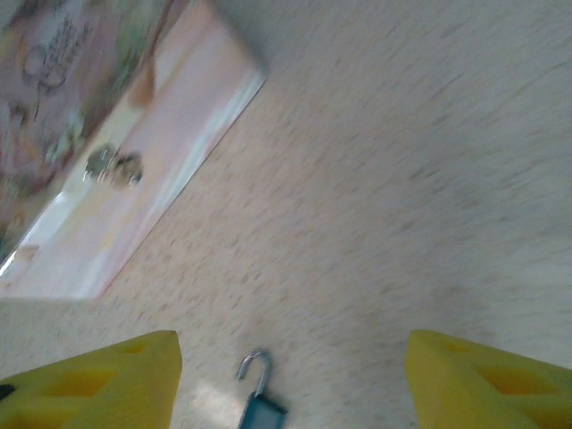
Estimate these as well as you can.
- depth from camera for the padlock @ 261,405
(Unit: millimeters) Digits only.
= 207
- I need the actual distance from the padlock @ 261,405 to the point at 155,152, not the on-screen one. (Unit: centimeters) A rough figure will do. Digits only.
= 17
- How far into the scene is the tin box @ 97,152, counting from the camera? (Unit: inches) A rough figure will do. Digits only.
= 8
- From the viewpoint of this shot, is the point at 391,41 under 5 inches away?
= no
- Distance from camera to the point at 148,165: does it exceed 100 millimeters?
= yes
